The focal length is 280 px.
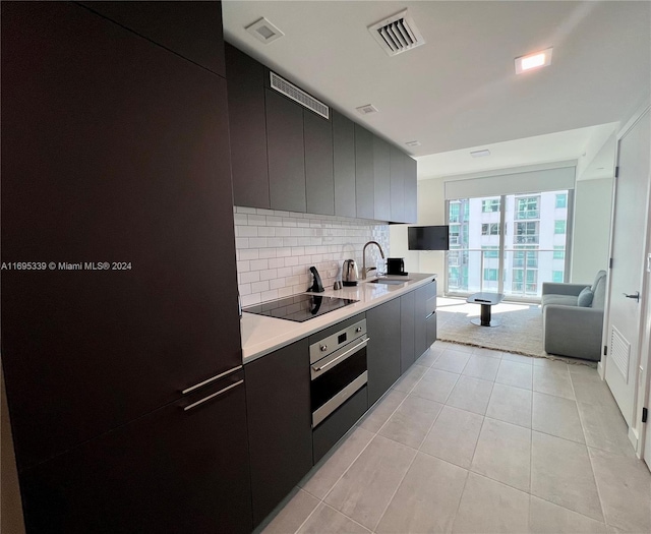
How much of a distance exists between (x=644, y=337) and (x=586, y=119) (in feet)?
6.15

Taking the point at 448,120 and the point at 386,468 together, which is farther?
the point at 448,120

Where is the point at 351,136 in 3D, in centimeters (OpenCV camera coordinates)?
(22, -111, 243)

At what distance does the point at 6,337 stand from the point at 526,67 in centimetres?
256

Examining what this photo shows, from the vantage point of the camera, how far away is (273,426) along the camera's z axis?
134 cm

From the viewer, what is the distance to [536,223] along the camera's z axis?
5578mm

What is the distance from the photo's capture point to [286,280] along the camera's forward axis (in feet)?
7.57

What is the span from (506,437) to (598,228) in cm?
468

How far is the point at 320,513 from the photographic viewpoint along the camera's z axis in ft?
4.83

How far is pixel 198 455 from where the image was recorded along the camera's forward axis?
3.43ft

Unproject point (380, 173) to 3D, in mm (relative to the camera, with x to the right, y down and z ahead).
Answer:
(567, -957, 2908)

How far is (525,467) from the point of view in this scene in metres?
1.72

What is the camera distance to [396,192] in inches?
129

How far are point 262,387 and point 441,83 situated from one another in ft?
6.95

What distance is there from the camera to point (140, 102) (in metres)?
0.86

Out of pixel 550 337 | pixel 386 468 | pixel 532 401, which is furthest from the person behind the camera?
pixel 550 337

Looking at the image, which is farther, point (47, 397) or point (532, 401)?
point (532, 401)

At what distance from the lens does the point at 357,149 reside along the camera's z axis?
2516 millimetres

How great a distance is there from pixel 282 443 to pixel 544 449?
1743 mm

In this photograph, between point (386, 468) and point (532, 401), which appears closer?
point (386, 468)

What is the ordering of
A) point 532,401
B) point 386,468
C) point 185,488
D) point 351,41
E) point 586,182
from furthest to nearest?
point 586,182 → point 532,401 → point 386,468 → point 351,41 → point 185,488

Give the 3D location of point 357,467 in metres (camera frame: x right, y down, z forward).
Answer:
(0.20, 1.24, 1.76)

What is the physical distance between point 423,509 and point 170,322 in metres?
1.57
